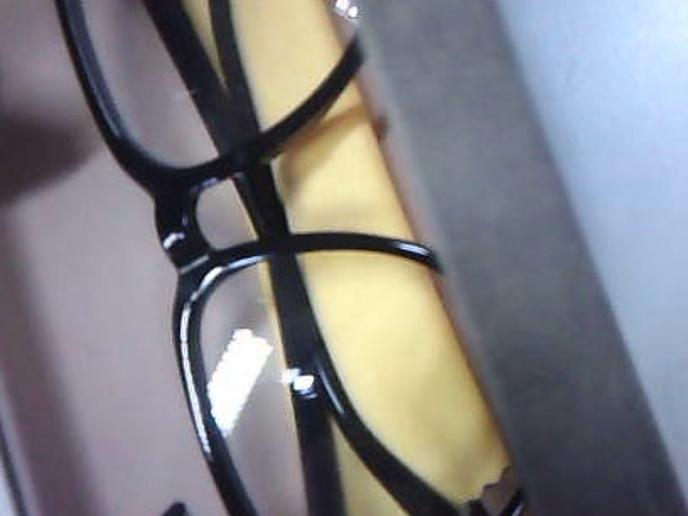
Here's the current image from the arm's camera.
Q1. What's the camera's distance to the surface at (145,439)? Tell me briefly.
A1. Around 7.0 in.

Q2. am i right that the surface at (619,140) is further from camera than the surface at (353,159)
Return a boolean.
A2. false

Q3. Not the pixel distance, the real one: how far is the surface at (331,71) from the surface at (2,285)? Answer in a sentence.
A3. It comes to 3.8 in.

